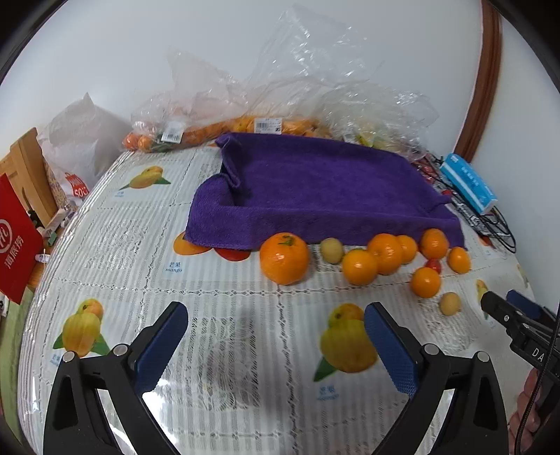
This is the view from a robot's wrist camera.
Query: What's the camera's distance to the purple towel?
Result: 28.8cm
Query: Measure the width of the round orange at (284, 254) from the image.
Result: 4.1cm
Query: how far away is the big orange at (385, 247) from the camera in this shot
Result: 19.1cm
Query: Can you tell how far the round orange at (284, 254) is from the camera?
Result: 17.0cm
